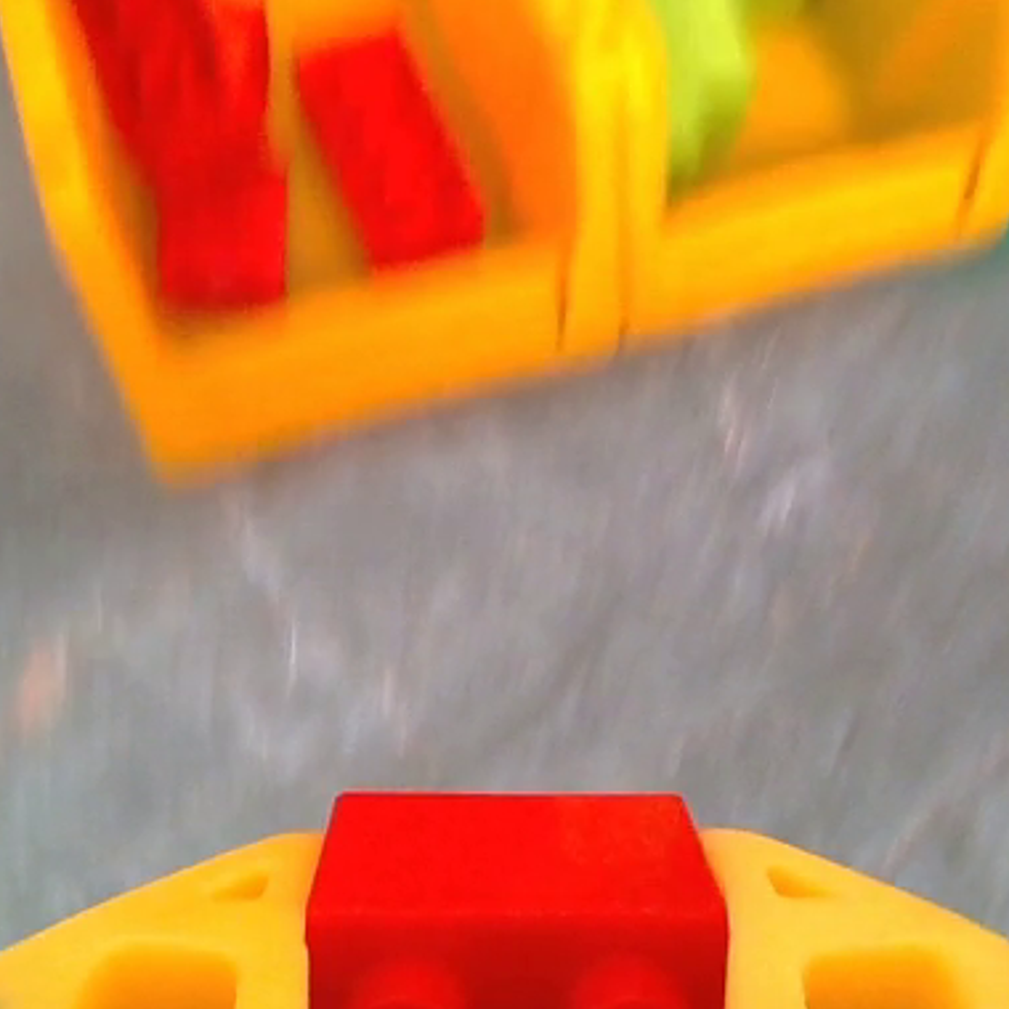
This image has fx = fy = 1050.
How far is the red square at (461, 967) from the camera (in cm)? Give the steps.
Real size ≈ 2.7 cm
Edge pixels: (311, 967), (723, 967)
Apparent size = 723 - 311 = 412 px
Distance from the camera = focal length * real size / apparent size = 1050 * 2.7 / 412 = 6.9 cm
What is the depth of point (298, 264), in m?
0.29
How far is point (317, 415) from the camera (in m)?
0.25
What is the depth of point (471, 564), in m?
0.28
